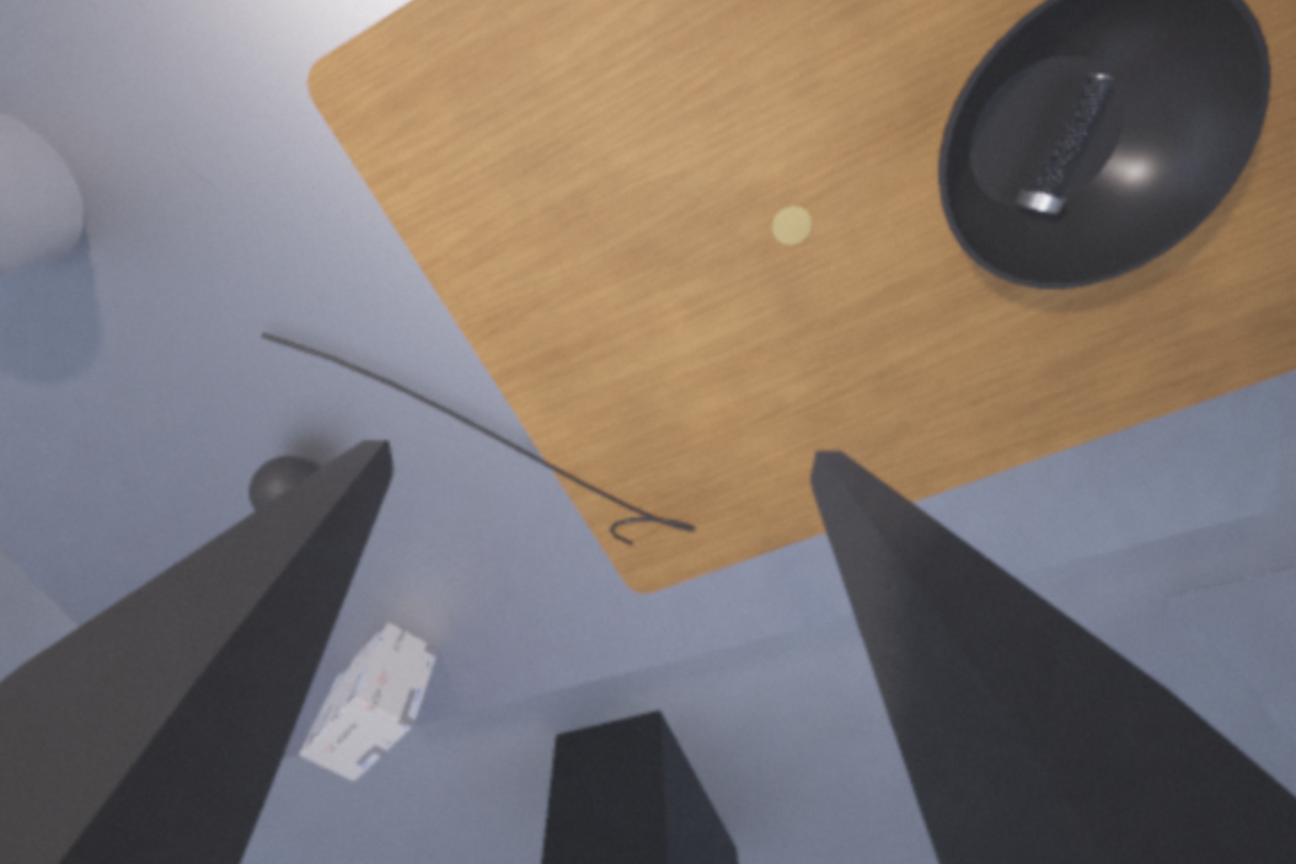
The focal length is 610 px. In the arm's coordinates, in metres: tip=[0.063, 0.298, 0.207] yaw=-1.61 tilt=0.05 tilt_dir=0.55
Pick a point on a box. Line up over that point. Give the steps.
Box: pixel (370, 703)
Where the gripper would land: (620, 214)
Error right in the picture: about -0.153 m
Error up in the picture: about -0.309 m
Picture right, in the arm's axes = (cos(yaw), sin(yaw)) = (cos(-1.61), sin(-1.61)) = (-0.039, -0.999)
Picture up, in the arm's axes = (-sin(yaw), cos(yaw)) = (0.999, -0.039)
Move = error right * picture right + error up * picture up = -0.153 * (-0.039, -0.999) + (-0.309) * (0.999, -0.039) = (-0.303, 0.165) m
Goal = tip + move = (0.063, 0.298) + (-0.303, 0.165) = (-0.240, 0.463) m
Distance to move = sqrt((-0.303)^2 + 0.165^2) = 0.345 m
Already lined up (within 0.02 m)? 0.345 >= 0.02, so no
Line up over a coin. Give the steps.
Coin: pixel (790, 224)
Where the gripper would land: (620, 214)
Error right in the picture: about 0.087 m
Error up in the picture: about -0.003 m
Picture right, in the arm's axes = (cos(yaw), sin(yaw)) = (cos(-1.61), sin(-1.61)) = (-0.039, -0.999)
Picture up, in the arm's axes = (-sin(yaw), cos(yaw)) = (0.999, -0.039)
Move = error right * picture right + error up * picture up = 0.087 * (-0.039, -0.999) + (-0.003) * (0.999, -0.039) = (-0.006, -0.087) m
Goal = tip + move = (0.063, 0.298) + (-0.006, -0.087) = (0.057, 0.211) m
Distance to move = sqrt((-0.006)^2 + (-0.087)^2) = 0.087 m
Already lined up (within 0.02 m)? 0.087 >= 0.02, so no
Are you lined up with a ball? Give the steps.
Ball: pixel (277, 477)
Where the gripper would land: (620, 214)
Error right in the picture: about -0.197 m
Error up in the picture: about -0.153 m
Picture right, in the arm's axes = (cos(yaw), sin(yaw)) = (cos(-1.61), sin(-1.61)) = (-0.039, -0.999)
Picture up, in the arm's axes = (-sin(yaw), cos(yaw)) = (0.999, -0.039)
Move = error right * picture right + error up * picture up = -0.197 * (-0.039, -0.999) + (-0.153) * (0.999, -0.039) = (-0.145, 0.203) m
Goal = tip + move = (0.063, 0.298) + (-0.145, 0.203) = (-0.082, 0.501) m
Distance to move = sqrt((-0.145)^2 + 0.203^2) = 0.249 m
Lined up (within 0.02 m)? 0.249 >= 0.02, so no
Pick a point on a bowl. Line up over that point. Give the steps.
Bowl: pixel (1135, 140)
Where the gripper would land: (620, 214)
Error right in the picture: about 0.240 m
Error up in the picture: about 0.042 m
Picture right, in the arm's axes = (cos(yaw), sin(yaw)) = (cos(-1.61), sin(-1.61)) = (-0.039, -0.999)
Picture up, in the arm's axes = (-sin(yaw), cos(yaw)) = (0.999, -0.039)
Move = error right * picture right + error up * picture up = 0.240 * (-0.039, -0.999) + 0.042 * (0.999, -0.039) = (0.033, -0.241) m
Goal = tip + move = (0.063, 0.298) + (0.033, -0.241) = (0.096, 0.057) m
Distance to move = sqrt(0.033^2 + (-0.241)^2) = 0.243 m
Already lined up (within 0.02 m)? 0.243 >= 0.02, so no
